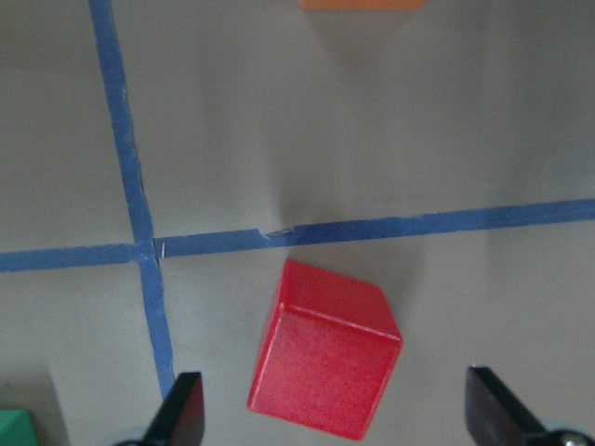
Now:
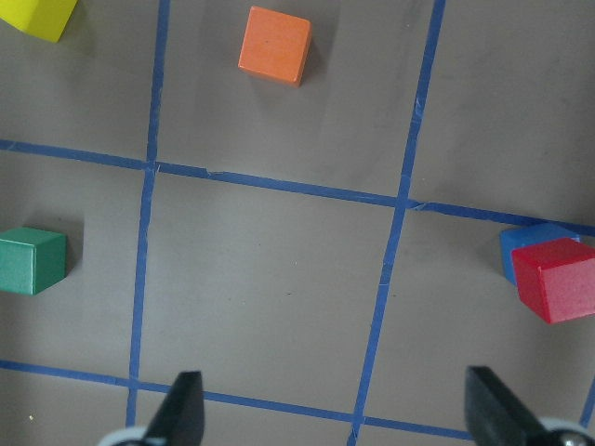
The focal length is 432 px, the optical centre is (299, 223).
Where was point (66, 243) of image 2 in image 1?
[33, 424]
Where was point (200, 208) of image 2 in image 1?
[263, 307]
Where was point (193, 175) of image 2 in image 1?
[235, 247]
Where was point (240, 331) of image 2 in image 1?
out of view
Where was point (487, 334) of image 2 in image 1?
out of view
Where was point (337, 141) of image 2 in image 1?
[525, 105]
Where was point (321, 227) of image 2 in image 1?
[514, 287]
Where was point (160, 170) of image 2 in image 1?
[167, 254]
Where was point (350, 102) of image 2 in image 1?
[540, 12]
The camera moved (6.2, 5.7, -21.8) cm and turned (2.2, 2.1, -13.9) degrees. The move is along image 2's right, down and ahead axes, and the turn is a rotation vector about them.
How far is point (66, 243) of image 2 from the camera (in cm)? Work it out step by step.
Same point in image 1: (33, 424)
Lens distortion: small
With the camera's turn undone = (33, 424) rotated by (-2.2, -2.1, 13.9) degrees = (-39, 375)
Disparity in y = 375 - 243 = 132 px
Pixels from centre = 375 - 223 = 152 px
Depth = (focal length × move down - pixels from centre × move ahead) / disparity = (432 × 5.7 - 152 × (-21.8)) / 132 = (2462.4 - (-3313.6)) / 132 = 5776 / 132 = 43.8 cm
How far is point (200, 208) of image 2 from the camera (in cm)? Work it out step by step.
Same point in image 1: (263, 307)
Lens distortion: small
With the camera's turn undone = (263, 307) rotated by (-2.2, -2.1, 13.9) degrees = (225, 311)
Disparity in y = 311 - 208 = 103 px
Pixels from centre = 311 - 223 = 88 px
Depth = (focal length × move down - pixels from centre × move ahead) / disparity = (432 × 5.7 - 88 × (-21.8)) / 103 = (2462.4 - (-1918.4)) / 103 = 4380.8 / 103 = 42.5 cm
